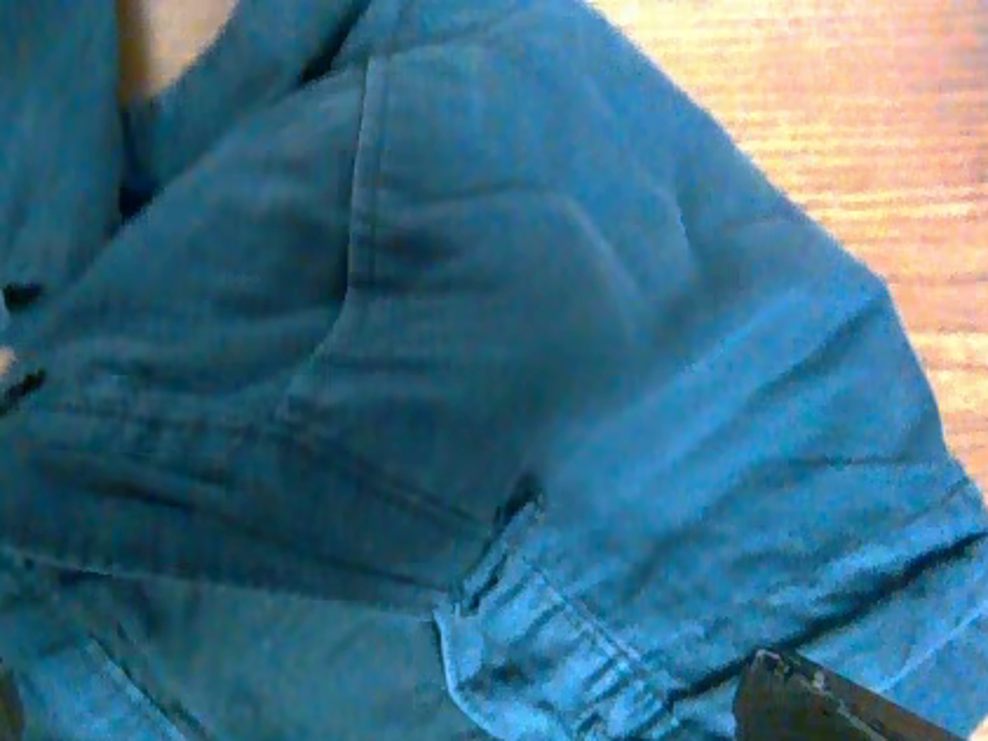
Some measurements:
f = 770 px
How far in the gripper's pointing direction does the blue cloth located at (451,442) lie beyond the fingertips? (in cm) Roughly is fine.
around 11cm
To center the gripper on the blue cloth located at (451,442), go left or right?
right
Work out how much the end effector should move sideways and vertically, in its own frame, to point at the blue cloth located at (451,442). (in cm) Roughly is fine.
right: 2cm / down: 2cm
